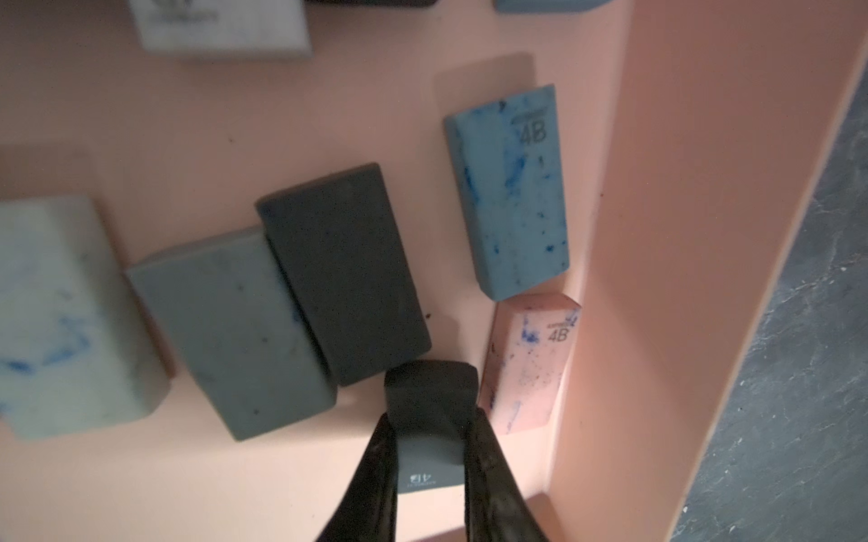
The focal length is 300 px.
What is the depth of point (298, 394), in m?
0.07
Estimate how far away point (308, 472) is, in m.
0.09
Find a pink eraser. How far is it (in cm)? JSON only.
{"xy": [535, 320], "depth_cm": 8.4}
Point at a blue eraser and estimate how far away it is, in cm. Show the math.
Location: (504, 143)
Endpoints: (498, 101), (537, 284)
Span in the image = √((537 − 498)² + (284 − 101)²) = 187 px
True span ≈ 4.2 cm
Distance from the camera = focal length × true span ÷ span in the image = 300 × 4.2 ÷ 187 = 6.7 cm
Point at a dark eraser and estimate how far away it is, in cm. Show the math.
Location: (366, 283)
Endpoints: (295, 294), (405, 259)
Span in the image = √((405 − 295)² + (294 − 259)²) = 115 px
True span ≈ 2.3 cm
Distance from the camera = focal length × true span ÷ span in the image = 300 × 2.3 ÷ 115 = 6.0 cm
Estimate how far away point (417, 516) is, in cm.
11.4
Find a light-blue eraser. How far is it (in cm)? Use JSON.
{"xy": [82, 375], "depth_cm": 5.8}
